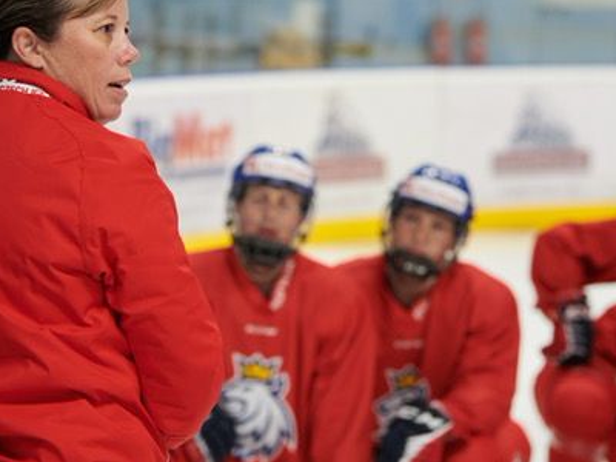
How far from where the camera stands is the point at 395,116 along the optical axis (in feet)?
61.6

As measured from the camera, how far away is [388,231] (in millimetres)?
7301

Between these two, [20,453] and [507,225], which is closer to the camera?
[20,453]

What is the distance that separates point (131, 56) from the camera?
370 cm

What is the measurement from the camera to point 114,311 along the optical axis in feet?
11.5

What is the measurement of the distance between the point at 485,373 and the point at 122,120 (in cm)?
720

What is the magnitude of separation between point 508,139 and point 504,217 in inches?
18.1

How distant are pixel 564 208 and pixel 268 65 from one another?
1.73m

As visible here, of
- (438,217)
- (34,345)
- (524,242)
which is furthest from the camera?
(524,242)

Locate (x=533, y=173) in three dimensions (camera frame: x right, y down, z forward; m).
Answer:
(1.18, -0.30, 19.00)

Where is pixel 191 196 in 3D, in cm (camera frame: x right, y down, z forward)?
(-50, -15, 1558)

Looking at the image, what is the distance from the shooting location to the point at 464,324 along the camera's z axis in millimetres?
7242

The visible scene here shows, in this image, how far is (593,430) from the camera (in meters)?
7.59

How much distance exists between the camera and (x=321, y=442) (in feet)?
21.7

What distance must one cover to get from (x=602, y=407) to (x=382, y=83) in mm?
11218

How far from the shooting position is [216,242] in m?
15.7

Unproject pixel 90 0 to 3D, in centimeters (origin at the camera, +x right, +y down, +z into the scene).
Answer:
(-22, -23, 358)

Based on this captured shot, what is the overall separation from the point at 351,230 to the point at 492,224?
0.98 metres

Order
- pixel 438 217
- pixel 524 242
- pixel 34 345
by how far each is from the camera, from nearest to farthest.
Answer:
1. pixel 34 345
2. pixel 438 217
3. pixel 524 242

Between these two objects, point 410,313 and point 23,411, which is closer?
point 23,411

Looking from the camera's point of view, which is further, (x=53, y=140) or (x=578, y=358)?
(x=578, y=358)

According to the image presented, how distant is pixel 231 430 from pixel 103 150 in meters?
3.36

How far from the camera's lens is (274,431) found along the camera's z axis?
681 cm
